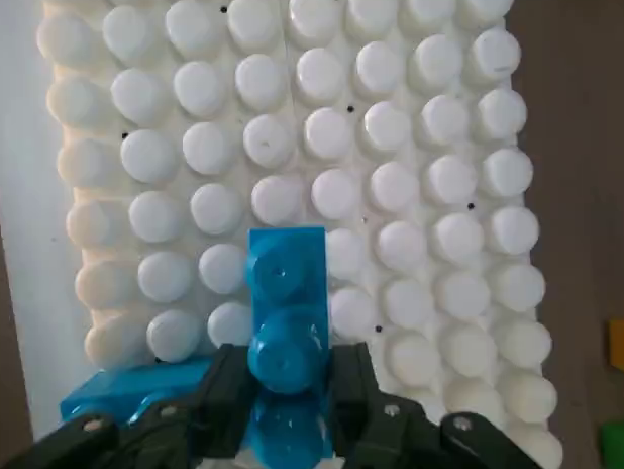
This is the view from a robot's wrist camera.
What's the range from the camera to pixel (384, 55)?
8.0 in
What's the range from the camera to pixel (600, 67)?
9.7 in
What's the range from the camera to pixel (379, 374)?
8.4 in
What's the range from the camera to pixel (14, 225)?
8.7 in
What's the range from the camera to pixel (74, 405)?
6.8 in
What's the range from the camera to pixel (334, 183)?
8.1 in
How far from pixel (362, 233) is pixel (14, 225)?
7.7 in
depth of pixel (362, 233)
8.3 in
